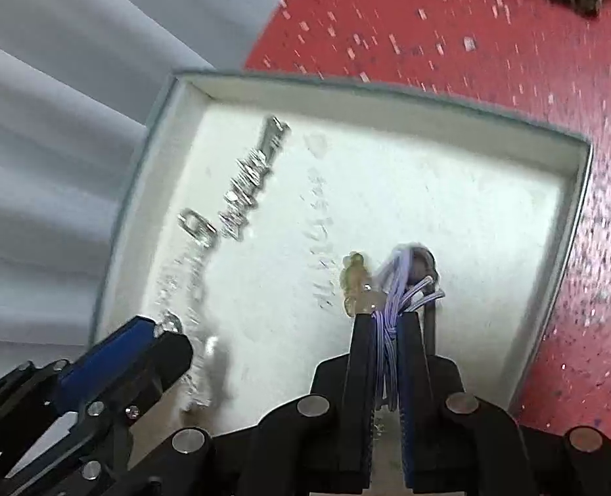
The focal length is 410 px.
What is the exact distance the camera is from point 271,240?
0.191 m

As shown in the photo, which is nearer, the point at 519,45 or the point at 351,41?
the point at 519,45

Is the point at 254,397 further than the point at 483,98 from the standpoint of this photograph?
Yes

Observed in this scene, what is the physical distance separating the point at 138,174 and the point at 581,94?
0.226 meters

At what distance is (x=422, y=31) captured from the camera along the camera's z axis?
0.173 m

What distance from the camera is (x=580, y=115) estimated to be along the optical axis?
13.1 cm

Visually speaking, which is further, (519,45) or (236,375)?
(236,375)

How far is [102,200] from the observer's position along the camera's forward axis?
37.4 cm

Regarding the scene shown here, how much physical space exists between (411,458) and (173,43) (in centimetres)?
38.3

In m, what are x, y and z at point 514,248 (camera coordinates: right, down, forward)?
(0.078, 0.001, 0.137)

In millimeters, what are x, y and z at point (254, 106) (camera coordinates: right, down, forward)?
(-29, -75, 208)

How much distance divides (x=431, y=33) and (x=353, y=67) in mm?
43

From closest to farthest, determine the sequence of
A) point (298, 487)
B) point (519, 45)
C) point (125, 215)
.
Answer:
point (298, 487), point (519, 45), point (125, 215)

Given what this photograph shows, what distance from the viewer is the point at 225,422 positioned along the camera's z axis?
0.193 meters

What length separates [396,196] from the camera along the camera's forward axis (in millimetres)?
163

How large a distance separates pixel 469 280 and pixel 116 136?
12.59 inches

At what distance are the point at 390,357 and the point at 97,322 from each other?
7.09 inches

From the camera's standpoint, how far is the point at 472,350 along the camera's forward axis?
0.140 metres

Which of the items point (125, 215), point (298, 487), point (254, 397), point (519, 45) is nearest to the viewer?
point (298, 487)

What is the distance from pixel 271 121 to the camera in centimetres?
19.5

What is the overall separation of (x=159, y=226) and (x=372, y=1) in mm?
178

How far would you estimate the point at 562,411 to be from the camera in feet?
0.400

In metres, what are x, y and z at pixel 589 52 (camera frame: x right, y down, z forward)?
(0.122, -0.087, 0.130)
